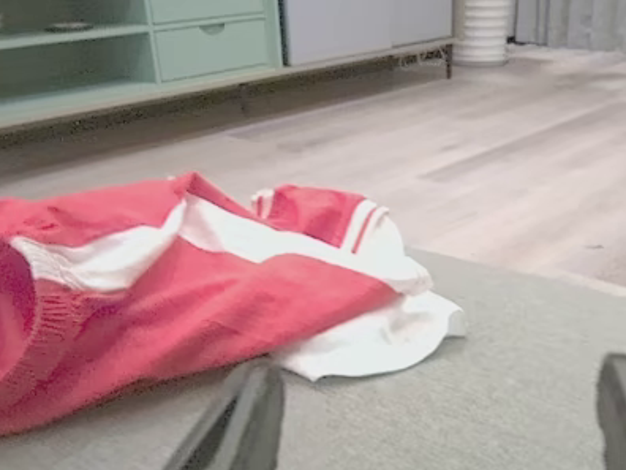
Question: Tell me the distance from the viewpoint to the surface at 566,265.
A. 1.4 m B. 0.7 m
Answer: A

Question: In terms of depth, which comes first from the camera: the surface at 356,413 or the surface at 598,16?
A. the surface at 356,413 B. the surface at 598,16
Answer: A

Question: Depth reading at the surface at 223,16?
A. 2.5 m B. 1.1 m
Answer: A

Question: Say which is more distant from the camera: the surface at 465,152 or the surface at 433,108.
A. the surface at 433,108 B. the surface at 465,152
Answer: A

Question: Using depth, how far is the surface at 465,152 from the surface at 223,16?
A. 0.8 m B. 0.3 m C. 0.4 m D. 0.6 m
Answer: A

Question: What is the Euclidean distance between the surface at 566,265 and the surface at 598,16?
A. 3.0 m B. 1.6 m C. 0.8 m
Answer: A

